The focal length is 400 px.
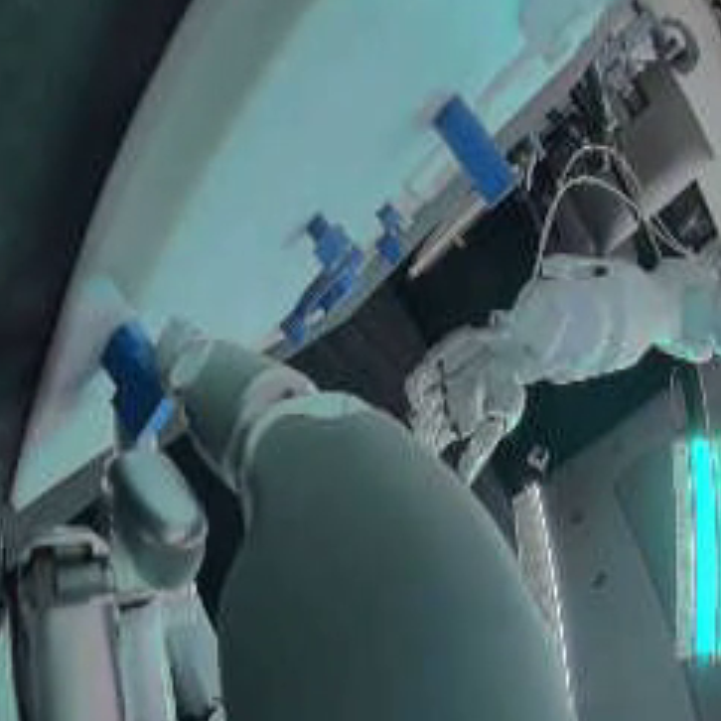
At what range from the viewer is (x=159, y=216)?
73 mm

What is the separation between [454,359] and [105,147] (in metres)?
0.42

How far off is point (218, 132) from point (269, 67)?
0.043 feet

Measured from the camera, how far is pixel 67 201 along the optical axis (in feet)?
0.21

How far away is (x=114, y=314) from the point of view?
9.7 cm

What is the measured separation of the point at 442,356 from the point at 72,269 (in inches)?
16.36

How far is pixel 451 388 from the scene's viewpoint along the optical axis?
0.45m

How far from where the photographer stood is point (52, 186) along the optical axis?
59 mm

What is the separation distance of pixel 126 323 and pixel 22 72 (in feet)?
0.24

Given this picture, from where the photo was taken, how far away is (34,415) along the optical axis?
94mm

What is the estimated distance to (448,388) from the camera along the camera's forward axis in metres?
0.45

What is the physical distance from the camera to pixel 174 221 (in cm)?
7.5

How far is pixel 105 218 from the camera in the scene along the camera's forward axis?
7.2cm

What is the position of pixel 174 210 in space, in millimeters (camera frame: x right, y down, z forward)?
(-35, -25, 73)

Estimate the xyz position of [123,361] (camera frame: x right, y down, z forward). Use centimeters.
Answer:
(-6.6, -0.2, 10.1)

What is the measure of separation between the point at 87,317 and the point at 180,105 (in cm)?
5.1

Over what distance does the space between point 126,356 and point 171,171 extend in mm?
52

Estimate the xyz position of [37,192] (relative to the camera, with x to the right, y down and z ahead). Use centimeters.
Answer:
(-5.6, -2.9, 5.7)
